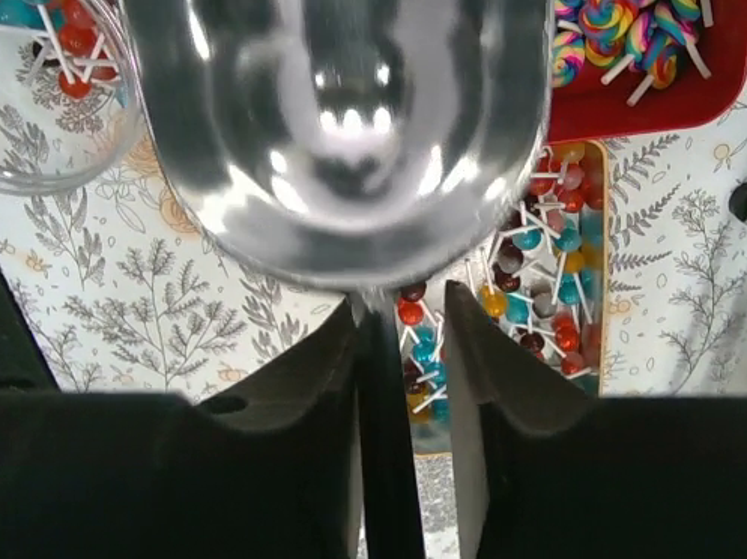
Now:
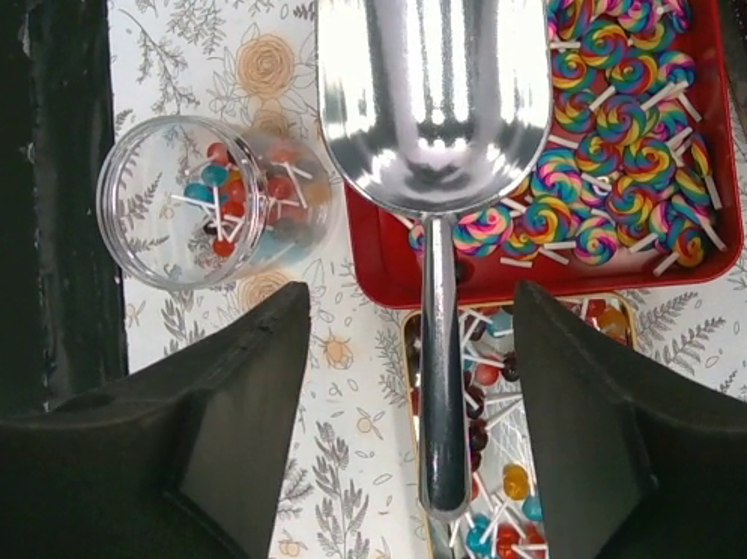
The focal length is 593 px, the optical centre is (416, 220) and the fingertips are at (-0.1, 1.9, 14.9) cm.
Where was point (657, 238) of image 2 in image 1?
[633, 59]
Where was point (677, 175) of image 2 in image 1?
out of view
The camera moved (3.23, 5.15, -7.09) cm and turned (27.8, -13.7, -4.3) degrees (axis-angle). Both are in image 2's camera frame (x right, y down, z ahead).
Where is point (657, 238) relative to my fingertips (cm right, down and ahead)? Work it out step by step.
In image 1: (633, 59)
Lens distortion: small
With the camera's turn undone = (633, 59) rotated by (-27.8, 13.7, 4.3) degrees = (815, 377)
Shift in x = 815 - 657 = 158 px
Pixels from centre = 815 - 416 = 399 px
Depth = (focal length · move right - pixels from centre · move ahead) / shift = (593 · 3.23 - 399 · (-7.09)) / 158 = (1915.39 - (-2828.91)) / 158 = 4744.3 / 158 = 30.0 cm
Right of the camera = (x - centre x) · depth / focal length = (657 - 416) · 30.0 / 593 = 12.2 cm
Down from the camera = (y - centre y) · depth / focal length = (238 - 220) · 30.0 / 593 = 0.9 cm
Offset = (right, down, depth) - fingertips = (12.2, 0.9, 30.0) - (-0.1, 1.9, 14.9) = (12.3, -1.0, 15.1) cm
Between the fingers? no
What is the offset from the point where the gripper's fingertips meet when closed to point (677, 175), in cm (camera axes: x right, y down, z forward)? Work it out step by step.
In image 1: out of view, so can't triangulate
Depth by eye ≈ 29.7 cm
Right of the camera = (x - centre x) · depth / focal length = (677 - 416) · 29.7 / 593 = 13.1 cm
Down from the camera = (y - centre y) · depth / focal length = (175 - 220) · 29.7 / 593 = -2.3 cm
Offset = (right, down, depth) - fingertips = (13.1, -2.3, 29.7) - (-0.1, 1.9, 14.9) = (13.2, -4.2, 14.8) cm
Between the fingers? no
